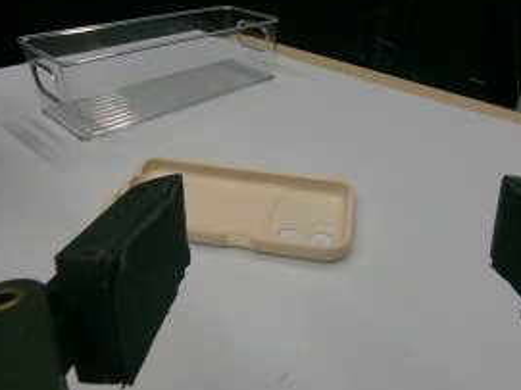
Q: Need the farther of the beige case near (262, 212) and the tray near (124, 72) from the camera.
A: tray
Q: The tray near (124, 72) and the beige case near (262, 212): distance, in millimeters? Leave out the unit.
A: 198
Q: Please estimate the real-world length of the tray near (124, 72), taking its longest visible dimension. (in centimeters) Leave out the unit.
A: 25.6
